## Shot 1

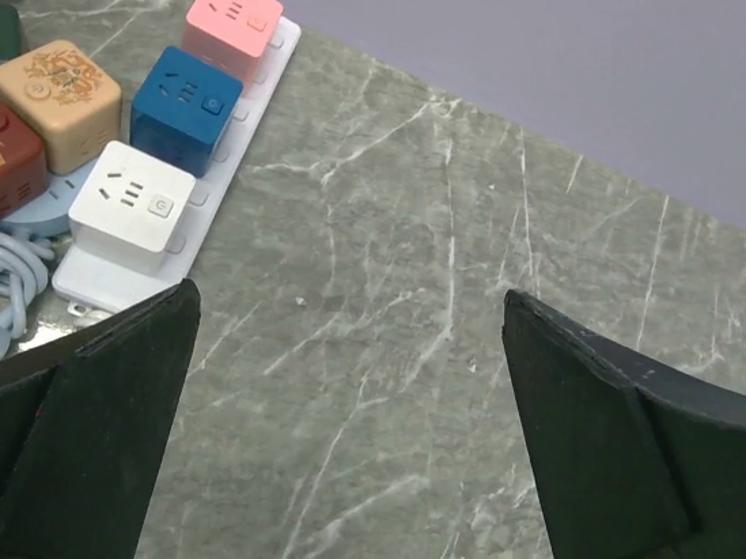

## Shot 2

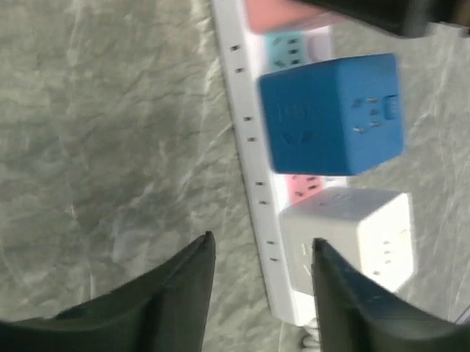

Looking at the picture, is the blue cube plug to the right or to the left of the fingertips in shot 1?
left
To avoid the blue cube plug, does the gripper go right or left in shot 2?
left
